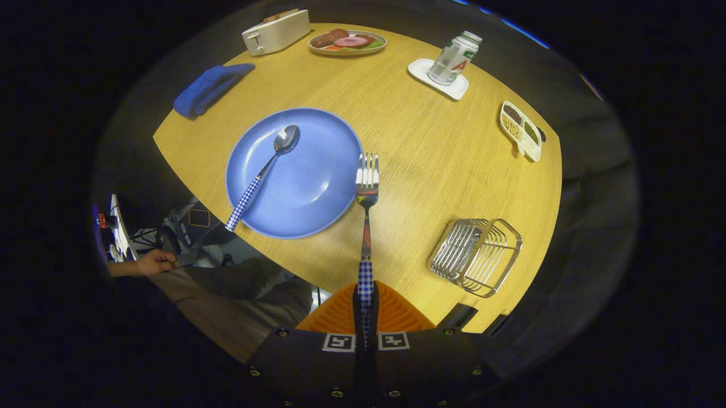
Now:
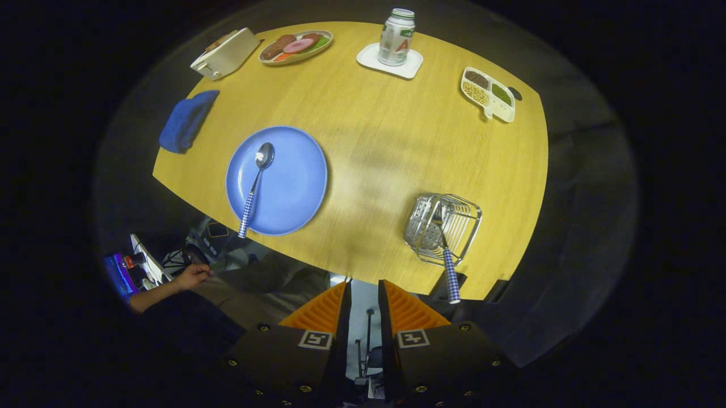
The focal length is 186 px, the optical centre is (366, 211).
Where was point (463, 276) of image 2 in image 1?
[473, 310]
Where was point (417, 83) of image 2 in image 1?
[462, 106]
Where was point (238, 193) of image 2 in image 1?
[240, 175]
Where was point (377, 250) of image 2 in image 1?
[395, 275]
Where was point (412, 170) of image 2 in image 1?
[448, 192]
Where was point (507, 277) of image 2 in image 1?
[507, 312]
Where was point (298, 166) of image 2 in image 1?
[324, 161]
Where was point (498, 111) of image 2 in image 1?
[528, 149]
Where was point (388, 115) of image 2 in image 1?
[433, 130]
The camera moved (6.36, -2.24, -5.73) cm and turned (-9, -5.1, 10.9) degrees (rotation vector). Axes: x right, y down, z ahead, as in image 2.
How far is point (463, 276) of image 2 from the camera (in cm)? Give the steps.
Match in image 1: (473, 310)
Lens distortion: too large to triangulate
Depth ≈ 33.2 cm
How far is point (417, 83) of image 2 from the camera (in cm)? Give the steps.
Match in image 1: (462, 106)
Lens distortion: too large to triangulate
Depth ≈ 29.0 cm
